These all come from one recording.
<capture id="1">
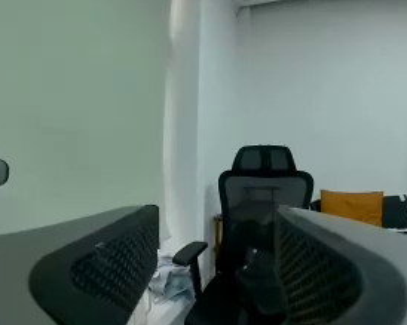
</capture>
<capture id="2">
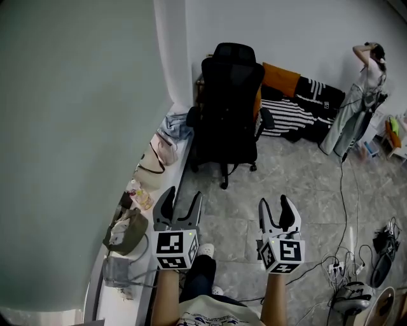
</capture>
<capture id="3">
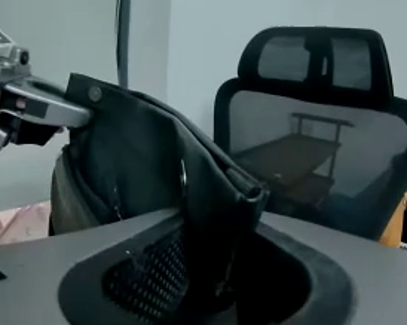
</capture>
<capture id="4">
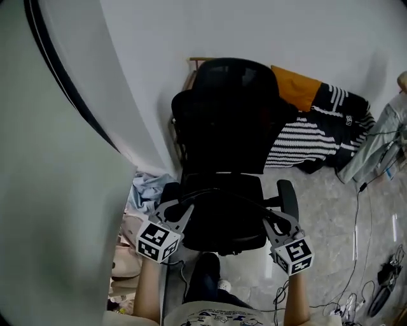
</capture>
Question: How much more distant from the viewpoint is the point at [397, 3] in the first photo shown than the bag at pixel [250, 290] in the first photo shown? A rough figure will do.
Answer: 0.5 m

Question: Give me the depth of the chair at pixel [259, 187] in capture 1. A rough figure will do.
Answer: 1.3 m

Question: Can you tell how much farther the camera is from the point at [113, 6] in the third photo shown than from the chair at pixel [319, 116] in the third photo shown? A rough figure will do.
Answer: 0.1 m

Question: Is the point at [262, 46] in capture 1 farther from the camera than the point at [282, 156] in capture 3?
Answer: Yes

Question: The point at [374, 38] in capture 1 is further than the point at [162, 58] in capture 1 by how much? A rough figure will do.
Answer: 0.4 m

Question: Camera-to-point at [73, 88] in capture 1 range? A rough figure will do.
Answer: 0.8 m

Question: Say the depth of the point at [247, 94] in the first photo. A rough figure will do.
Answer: 2.3 m

